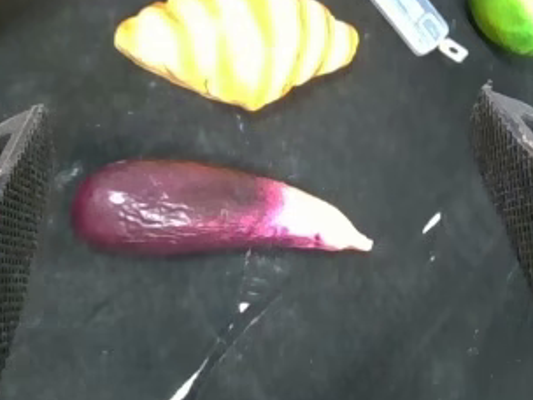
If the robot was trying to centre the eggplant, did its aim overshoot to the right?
yes
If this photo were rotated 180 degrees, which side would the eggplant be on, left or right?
right
